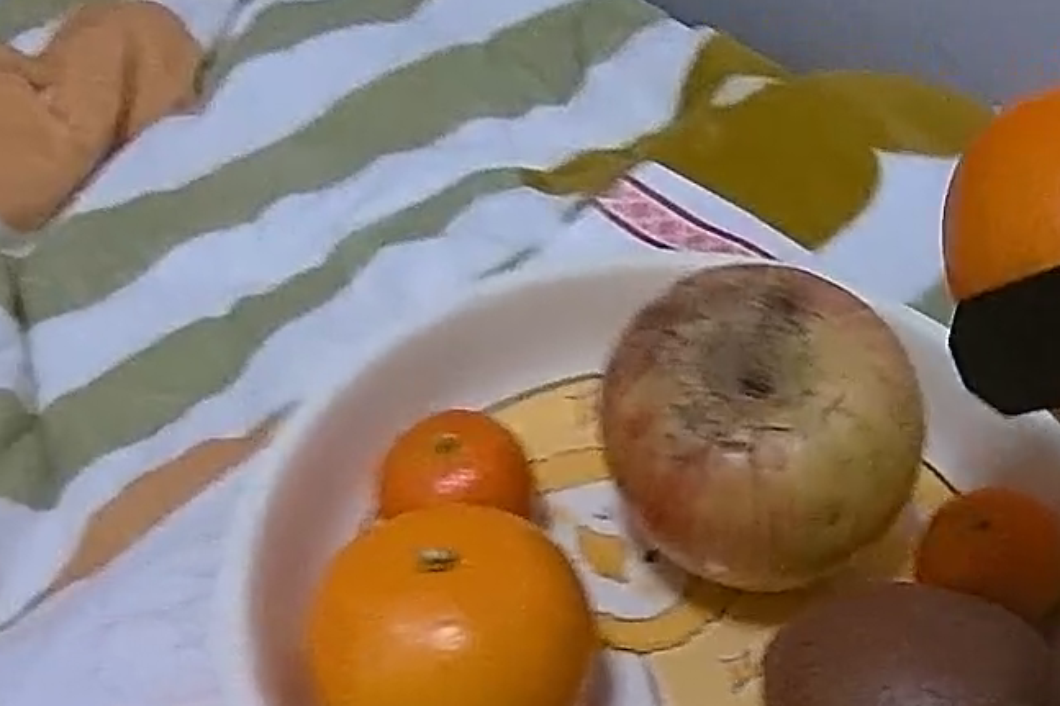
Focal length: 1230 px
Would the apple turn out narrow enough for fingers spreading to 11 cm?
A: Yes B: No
A: Yes
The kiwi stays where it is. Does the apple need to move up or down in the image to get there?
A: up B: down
B: down
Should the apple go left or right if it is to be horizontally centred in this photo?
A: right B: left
B: left
